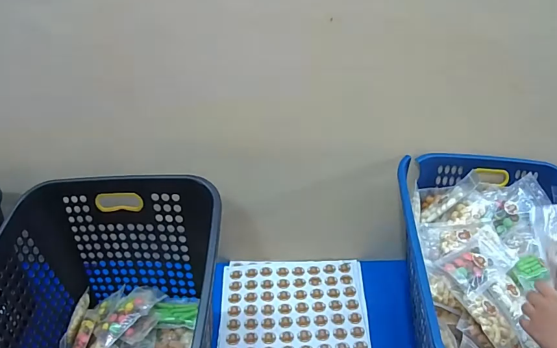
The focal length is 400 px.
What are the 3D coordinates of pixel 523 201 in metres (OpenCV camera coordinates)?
(0.529, 0.041, 0.745)

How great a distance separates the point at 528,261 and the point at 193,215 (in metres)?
0.673

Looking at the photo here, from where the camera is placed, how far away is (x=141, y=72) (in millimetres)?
833

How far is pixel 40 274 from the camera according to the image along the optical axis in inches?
28.20

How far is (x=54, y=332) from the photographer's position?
727 mm

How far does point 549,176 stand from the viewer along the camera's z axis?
30.32 inches

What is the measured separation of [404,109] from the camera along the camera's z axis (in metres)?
0.817

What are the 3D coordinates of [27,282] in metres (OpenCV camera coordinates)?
(-0.516, 0.195, 0.670)

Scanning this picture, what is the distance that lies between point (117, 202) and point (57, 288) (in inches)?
10.61

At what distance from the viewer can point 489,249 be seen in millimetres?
677

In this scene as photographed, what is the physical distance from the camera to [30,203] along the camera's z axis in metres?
0.707

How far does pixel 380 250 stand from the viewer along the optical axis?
0.981 m

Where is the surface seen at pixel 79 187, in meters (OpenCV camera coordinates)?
(-0.394, 0.012, 0.720)

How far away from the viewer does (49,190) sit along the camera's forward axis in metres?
0.713
